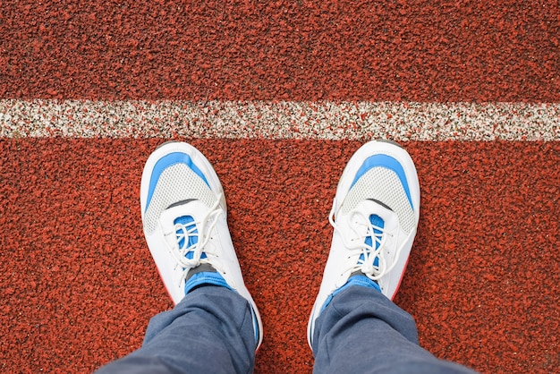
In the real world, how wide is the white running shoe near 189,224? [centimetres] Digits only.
11.1
